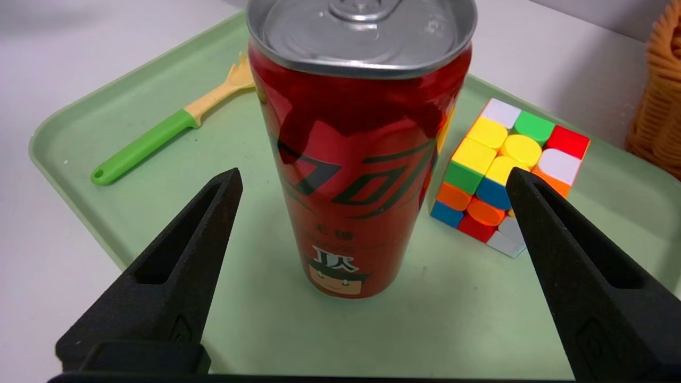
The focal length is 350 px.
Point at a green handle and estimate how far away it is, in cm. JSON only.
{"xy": [135, 152], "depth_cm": 23.3}
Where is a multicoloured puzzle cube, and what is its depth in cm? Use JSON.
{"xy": [514, 140], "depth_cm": 17.9}
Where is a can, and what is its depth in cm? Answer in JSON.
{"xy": [360, 61], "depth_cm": 6.8}
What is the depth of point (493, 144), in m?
0.18
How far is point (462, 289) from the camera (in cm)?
19.4
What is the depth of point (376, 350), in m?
0.18
